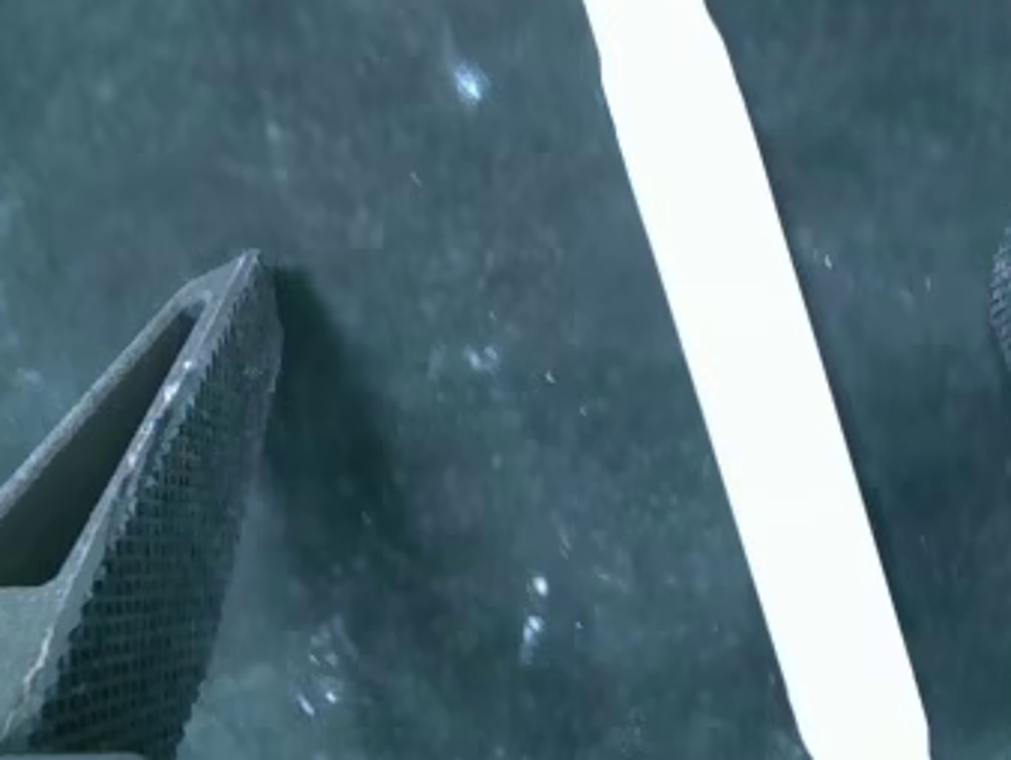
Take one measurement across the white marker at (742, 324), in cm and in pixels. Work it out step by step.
Actual span: about 1.7 cm
Edges: (679, 344), (805, 305)
Apparent span = sqrt((805 - 679)^2 + (344 - 305)^2) = 132 px
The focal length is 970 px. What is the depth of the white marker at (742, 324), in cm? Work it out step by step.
Depth = focal length * actual span / apparent span = 970 * 1.7 / 132 = 12.5 cm
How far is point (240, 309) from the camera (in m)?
0.110
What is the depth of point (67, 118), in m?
0.127
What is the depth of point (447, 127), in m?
0.130
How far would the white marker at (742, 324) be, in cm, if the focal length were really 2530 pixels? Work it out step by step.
Depth = focal length * actual span / apparent span = 2530 * 1.7 / 132 = 32.6 cm
